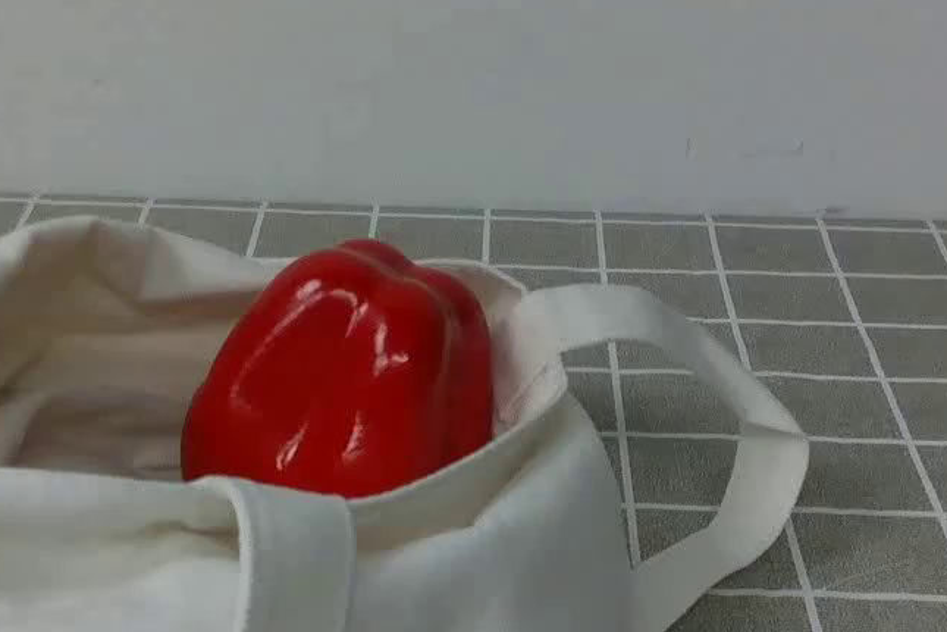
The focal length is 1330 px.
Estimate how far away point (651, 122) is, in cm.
55.7
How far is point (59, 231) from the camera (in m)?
0.354
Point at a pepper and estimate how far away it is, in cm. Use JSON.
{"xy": [342, 375], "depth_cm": 32.5}
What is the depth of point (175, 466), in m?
0.391
